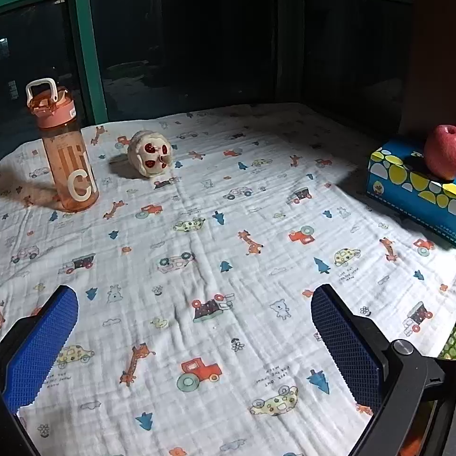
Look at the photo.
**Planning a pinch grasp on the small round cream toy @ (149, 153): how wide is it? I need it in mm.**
93 mm

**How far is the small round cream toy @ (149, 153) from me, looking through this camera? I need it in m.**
0.525 m

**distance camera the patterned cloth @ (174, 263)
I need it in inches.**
15.0 in

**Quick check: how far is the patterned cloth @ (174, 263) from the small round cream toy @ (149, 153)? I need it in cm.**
23.1 cm

